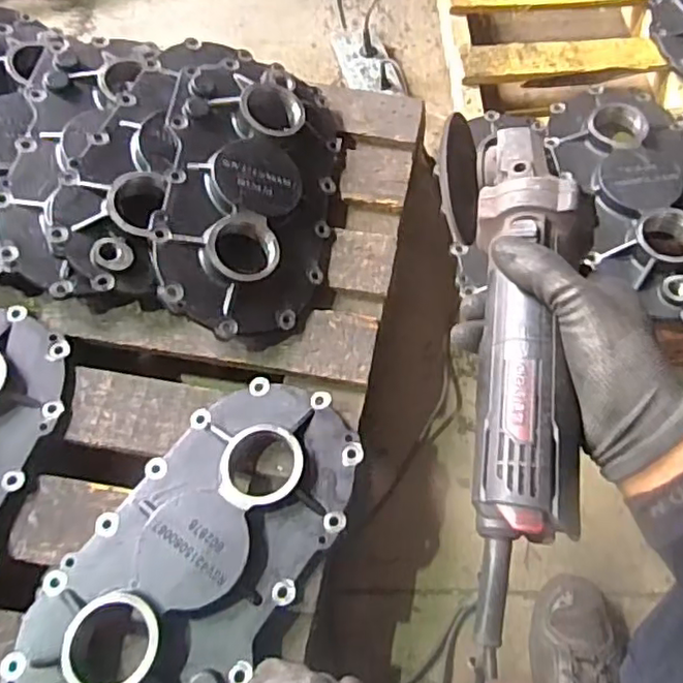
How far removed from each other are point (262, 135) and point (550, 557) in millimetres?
661

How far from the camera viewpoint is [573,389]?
35.8 cm

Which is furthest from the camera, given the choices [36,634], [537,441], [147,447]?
[147,447]

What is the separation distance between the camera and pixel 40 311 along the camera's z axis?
858mm

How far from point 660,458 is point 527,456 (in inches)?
2.67

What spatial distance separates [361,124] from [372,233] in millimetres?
204

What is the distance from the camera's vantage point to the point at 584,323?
1.124ft

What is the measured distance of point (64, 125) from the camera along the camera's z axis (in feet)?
2.883

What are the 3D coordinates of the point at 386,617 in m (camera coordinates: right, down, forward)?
(0.058, 0.328, 0.808)

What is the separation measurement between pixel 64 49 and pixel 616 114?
79.8 cm

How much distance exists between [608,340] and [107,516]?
1.918 feet

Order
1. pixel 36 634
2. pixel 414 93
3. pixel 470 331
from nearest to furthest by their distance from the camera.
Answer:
pixel 470 331 → pixel 36 634 → pixel 414 93

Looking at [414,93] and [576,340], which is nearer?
[576,340]

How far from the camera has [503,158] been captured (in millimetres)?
420

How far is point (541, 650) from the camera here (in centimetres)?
75.1

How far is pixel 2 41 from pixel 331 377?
0.663 meters

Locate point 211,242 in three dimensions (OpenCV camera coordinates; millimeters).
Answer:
(-152, -120, 787)

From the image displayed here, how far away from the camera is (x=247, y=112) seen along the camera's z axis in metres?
0.862

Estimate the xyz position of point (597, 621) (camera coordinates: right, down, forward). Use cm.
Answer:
(28.9, 31.1, 73.1)

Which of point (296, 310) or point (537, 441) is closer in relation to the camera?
point (537, 441)

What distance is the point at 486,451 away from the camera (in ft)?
1.162

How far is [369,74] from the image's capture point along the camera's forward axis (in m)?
1.146

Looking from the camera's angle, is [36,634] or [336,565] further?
[336,565]
